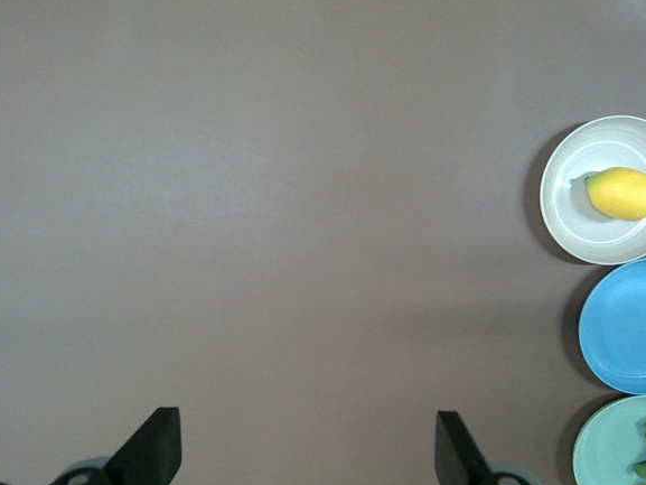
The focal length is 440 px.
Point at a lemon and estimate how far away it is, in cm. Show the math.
Location: (625, 193)
Endpoints: (618, 217), (626, 168)
Size in the image = sqrt((626 - 618)**2 + (217 - 168)**2) = 50 px
Actual size ~ 6.1 cm
Depth = focal length * actual size / size in the image = 440 * 6.1 / 50 = 53.7 cm
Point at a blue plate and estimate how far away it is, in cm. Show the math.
Location: (635, 322)
Endpoints: (634, 261), (634, 393)
Size in the image = 393 - 261 = 132 px
Actual size ~ 19.2 cm
Depth = focal length * actual size / size in the image = 440 * 19.2 / 132 = 64.0 cm
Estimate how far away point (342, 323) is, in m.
0.628
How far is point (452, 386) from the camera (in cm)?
63.8
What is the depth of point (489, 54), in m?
0.577
